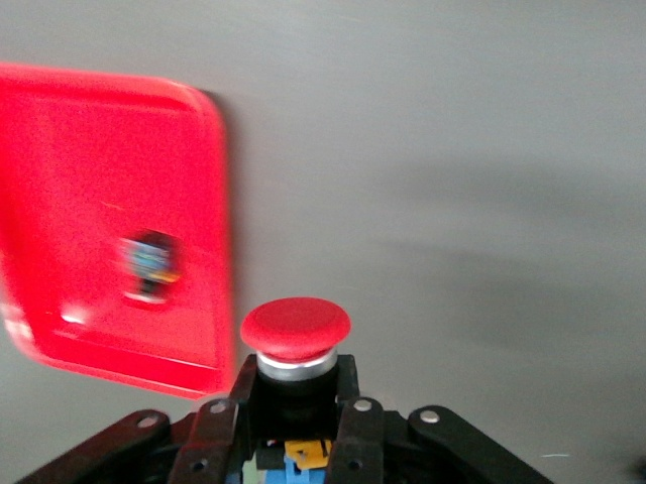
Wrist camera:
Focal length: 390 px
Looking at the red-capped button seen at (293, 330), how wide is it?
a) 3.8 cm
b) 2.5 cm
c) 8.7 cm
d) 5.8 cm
a)
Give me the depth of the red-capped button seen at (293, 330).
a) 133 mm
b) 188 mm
a)
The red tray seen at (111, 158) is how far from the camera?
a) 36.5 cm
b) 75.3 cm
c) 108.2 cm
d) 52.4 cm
a)
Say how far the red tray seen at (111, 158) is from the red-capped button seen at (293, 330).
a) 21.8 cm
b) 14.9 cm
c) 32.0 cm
c)
